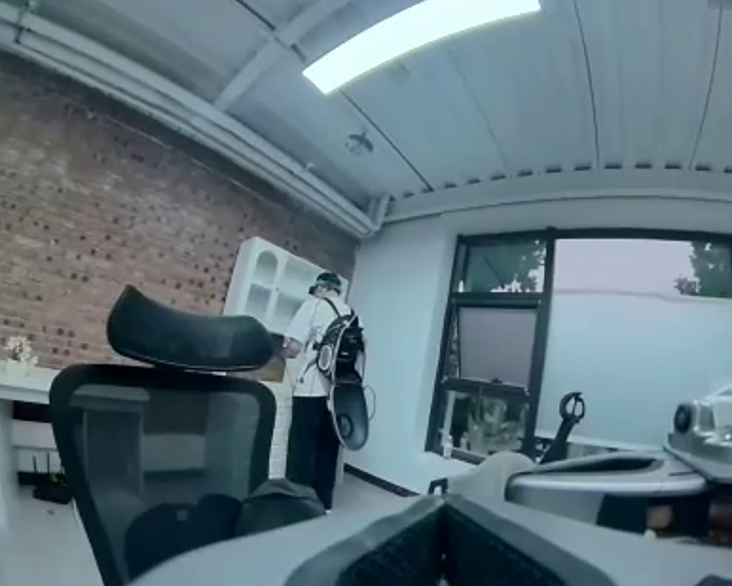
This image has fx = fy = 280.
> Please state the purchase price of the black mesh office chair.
The photo cannot show that.
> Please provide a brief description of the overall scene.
The image shows an indoor room with a brick wall on the left, a pale wall with a dark-framed window on the right, and a bright light fixture overhead. A black mesh chair with a headrest stands in the foreground, and a person wearing a white top, dark trousers and equipment on the back stands near a white cabinet. Part of a desk-like surface and some metallic-looking equipment are visible at the lower right.
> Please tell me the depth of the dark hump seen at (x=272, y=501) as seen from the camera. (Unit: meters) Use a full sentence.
In this image, the depth of the dark hump seen at (x=272, y=501) is roughly 0.52 m.
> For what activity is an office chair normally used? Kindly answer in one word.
Sitting
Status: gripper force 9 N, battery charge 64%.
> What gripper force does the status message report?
The reported gripper force is 9 N.
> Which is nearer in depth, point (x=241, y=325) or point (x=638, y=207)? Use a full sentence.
Of the two, point (x=241, y=325) and point (x=638, y=207), the one nearest the camera is point (x=241, y=325).
